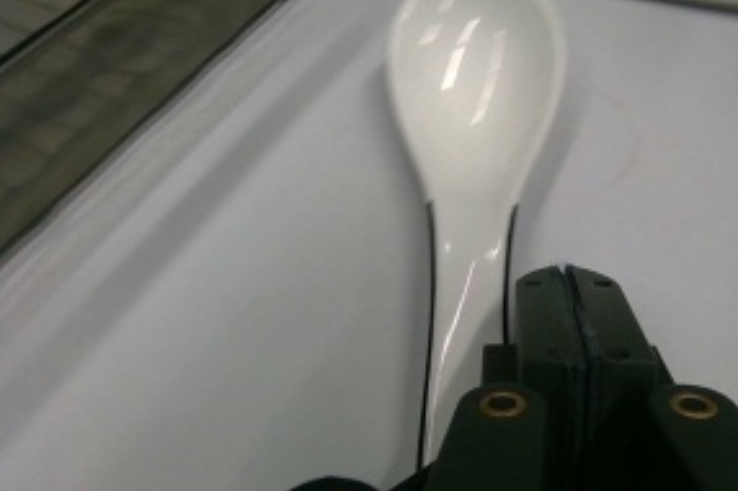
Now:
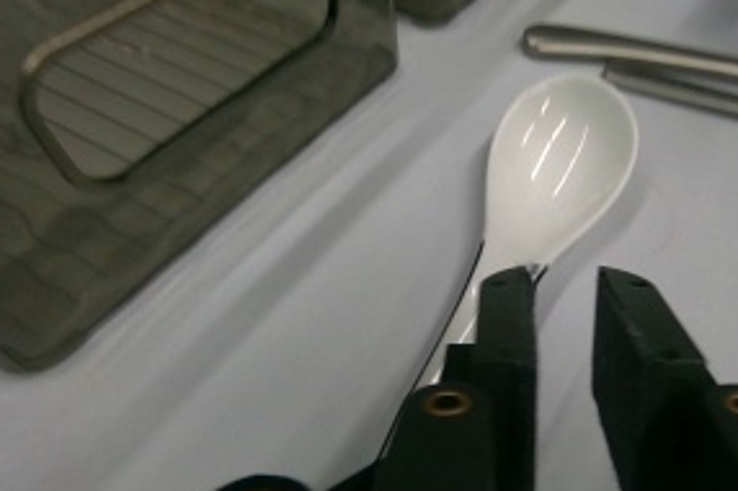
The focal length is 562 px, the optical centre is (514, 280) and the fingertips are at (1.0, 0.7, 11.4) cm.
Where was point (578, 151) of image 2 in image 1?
[497, 63]
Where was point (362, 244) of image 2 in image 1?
[260, 200]
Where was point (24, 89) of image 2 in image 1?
out of view
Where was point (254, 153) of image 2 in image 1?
[122, 101]
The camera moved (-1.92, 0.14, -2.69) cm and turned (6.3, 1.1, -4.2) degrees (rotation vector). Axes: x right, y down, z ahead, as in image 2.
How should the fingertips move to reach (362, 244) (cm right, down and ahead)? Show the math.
In image 1: (260, 200)
Lens distortion: small
Corrected for the turn = (260, 200) rotated by (-6.3, -1.1, 4.2) degrees = (254, 243)
Shift in x = 254 - 362 = -108 px
Pixels from centre = 254 - 514 = -260 px
Depth = (focal length * move right - pixels from centre * move ahead) / shift = (562 * (-1.92) - (-260) * (-2.69)) / (-108) = (-1079.04 - 699.4) / (-108) = -1778.44 / (-108) = 16.5 cm
Right of the camera = (x - centre x) * depth / focal length = (362 - 514) * 16.5 / 562 = -4.5 cm
Down from the camera = (y - centre y) * depth / focal length = (244 - 280) * 16.5 / 562 = -1.1 cm
From the fingertips = (right, down, depth) - fingertips = (-4.5, -1.1, 16.5) - (1.0, 0.7, 11.4) = (-5.5, -1.8, 5.1) cm
Between the fingers? no
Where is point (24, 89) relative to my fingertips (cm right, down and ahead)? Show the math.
In image 1: out of view, so can't triangulate
Depth by eye ~ 9.9 cm
Right of the camera = (x - centre x) * depth / focal length = (24 - 514) * 9.9 / 562 = -8.6 cm
Down from the camera = (y - centre y) * depth / focal length = (89 - 280) * 9.9 / 562 = -3.4 cm
From the fingertips = (right, down, depth) - fingertips = (-8.6, -3.4, 9.9) - (1.0, 0.7, 11.4) = (-9.6, -4.1, -1.5) cm
Between the fingers? no
